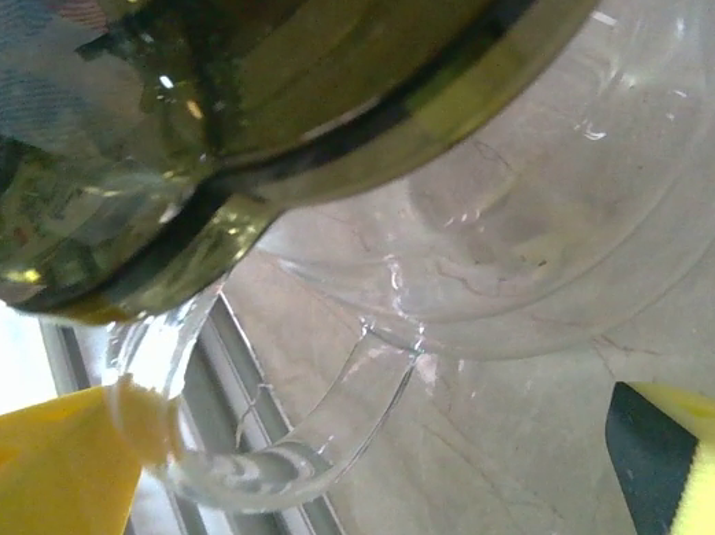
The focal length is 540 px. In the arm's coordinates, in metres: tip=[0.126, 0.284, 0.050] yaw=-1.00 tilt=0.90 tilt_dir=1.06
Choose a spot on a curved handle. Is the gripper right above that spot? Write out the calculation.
Curved handle: pixel (308, 425)
Spot straight below the gripper: (467, 401)
Gap right in the picture ≈ -0.045 m
Gap up in the picture ≈ -0.007 m
Picture right, in the arm's axes = (cos(yaw), sin(yaw)) = (cos(-1.00), sin(-1.00)) = (0.540, -0.841)
Picture up, in the arm's axes = (-sin(yaw), cos(yaw)) = (0.841, 0.540)
Move = gap right × picture right + gap up × picture up = -0.045 × (0.540, -0.841) + (-0.007) × (0.841, 0.540) = (-0.030, 0.034) m
Target = tip + move = (0.126, 0.284) + (-0.030, 0.034) = (0.096, 0.318) m
Length of the move = √((-0.030)² + 0.034²) = 0.045 m
Lined up (within 0.02 m)? 0.045 ≥ 0.02, so no
